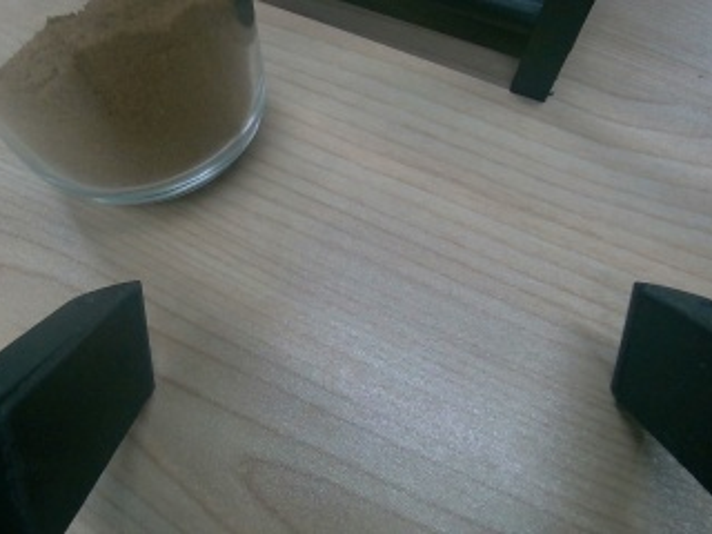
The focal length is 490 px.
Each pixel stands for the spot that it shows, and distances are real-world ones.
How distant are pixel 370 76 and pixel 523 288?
57mm

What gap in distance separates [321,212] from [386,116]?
0.027 meters

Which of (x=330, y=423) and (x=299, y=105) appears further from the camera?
(x=299, y=105)

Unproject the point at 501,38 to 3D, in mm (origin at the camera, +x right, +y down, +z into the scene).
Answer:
(33, -51, 110)

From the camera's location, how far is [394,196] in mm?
93

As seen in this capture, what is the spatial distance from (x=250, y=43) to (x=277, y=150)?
0.026m

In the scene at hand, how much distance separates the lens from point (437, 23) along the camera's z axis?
0.372 ft

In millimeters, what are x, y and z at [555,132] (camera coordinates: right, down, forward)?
(41, -28, 101)

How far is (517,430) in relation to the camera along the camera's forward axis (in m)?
0.074

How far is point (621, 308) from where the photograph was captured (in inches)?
3.29

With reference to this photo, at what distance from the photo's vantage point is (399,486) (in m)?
0.070

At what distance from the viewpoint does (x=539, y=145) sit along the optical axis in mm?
99

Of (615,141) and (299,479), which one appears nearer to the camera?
(299,479)

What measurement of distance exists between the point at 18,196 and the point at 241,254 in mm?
48

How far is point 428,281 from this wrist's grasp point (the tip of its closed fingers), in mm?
29

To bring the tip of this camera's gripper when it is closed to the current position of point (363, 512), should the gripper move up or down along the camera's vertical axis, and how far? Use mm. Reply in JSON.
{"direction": "down", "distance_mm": 28}

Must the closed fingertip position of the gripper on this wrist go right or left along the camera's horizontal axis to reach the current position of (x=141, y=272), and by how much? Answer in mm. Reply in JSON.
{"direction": "left", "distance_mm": 43}

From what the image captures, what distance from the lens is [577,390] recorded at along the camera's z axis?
0.077m

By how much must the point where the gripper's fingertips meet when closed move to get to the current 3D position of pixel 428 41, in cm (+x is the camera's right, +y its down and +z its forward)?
(1.2, -5.9, 0.0)

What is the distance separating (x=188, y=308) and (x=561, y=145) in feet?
0.260

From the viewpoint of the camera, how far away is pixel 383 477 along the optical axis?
0.232 feet

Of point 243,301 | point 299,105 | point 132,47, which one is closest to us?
point 132,47

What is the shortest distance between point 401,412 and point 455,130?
0.058 m

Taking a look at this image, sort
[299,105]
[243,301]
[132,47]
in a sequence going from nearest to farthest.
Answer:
1. [132,47]
2. [243,301]
3. [299,105]

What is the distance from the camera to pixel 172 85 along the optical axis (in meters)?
0.067

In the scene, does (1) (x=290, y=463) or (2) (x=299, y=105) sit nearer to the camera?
(1) (x=290, y=463)

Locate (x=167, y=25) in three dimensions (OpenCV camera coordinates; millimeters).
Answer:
(-24, -31, 60)
